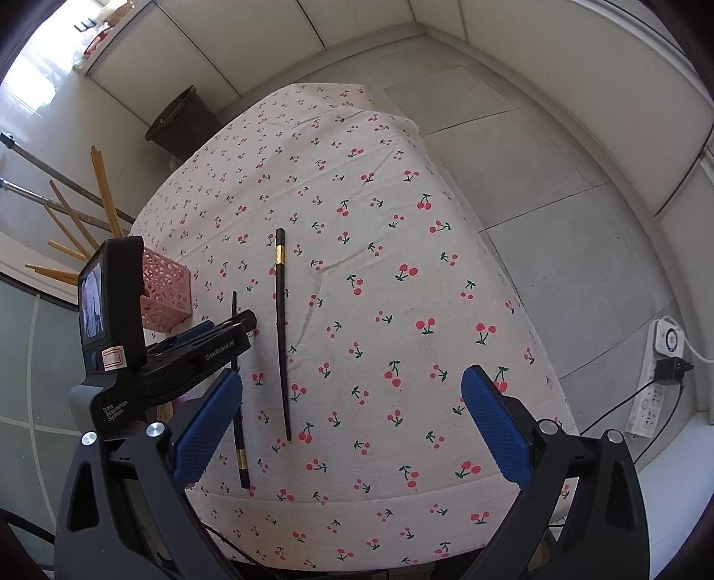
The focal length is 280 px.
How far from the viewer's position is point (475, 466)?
14.6 centimetres

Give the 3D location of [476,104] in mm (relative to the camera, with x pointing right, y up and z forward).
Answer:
(329, 504, 546)

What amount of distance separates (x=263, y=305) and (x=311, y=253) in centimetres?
6.6

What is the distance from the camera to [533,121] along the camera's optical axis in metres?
0.474

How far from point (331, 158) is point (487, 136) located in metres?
0.461

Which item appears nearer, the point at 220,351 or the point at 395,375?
the point at 220,351

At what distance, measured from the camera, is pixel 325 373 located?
20.7cm

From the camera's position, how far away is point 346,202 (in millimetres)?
249

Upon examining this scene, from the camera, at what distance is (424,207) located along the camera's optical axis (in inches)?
8.62

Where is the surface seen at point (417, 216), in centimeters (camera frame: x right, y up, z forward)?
(5.5, 6.5, 21.8)

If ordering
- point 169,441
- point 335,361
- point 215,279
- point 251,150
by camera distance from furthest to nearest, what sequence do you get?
1. point 251,150
2. point 215,279
3. point 335,361
4. point 169,441

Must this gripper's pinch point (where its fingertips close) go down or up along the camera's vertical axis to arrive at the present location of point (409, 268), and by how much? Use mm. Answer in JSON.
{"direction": "up", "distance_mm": 56}

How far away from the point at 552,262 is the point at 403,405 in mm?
406

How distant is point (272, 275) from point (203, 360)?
0.126 meters

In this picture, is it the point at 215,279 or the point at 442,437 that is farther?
the point at 215,279

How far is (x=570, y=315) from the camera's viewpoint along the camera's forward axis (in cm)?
35.6

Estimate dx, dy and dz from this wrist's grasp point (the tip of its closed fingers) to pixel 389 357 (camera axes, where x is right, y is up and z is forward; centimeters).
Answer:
(2.6, -0.9, 6.4)

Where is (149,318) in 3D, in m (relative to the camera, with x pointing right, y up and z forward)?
(-0.239, -0.028, 0.259)

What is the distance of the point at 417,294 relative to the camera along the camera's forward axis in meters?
0.199

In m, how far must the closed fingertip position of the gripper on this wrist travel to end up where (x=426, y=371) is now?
0.074

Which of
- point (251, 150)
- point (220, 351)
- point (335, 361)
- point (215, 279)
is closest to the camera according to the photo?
point (220, 351)

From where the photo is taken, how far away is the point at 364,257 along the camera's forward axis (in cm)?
22.5

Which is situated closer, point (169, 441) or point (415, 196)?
point (169, 441)

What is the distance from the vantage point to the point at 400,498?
156 millimetres

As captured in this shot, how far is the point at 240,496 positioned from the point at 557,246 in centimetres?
59.2

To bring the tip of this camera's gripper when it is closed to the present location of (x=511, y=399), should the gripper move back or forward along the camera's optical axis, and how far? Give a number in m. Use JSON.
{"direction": "back", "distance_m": 0.049}

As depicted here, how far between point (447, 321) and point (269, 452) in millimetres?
183
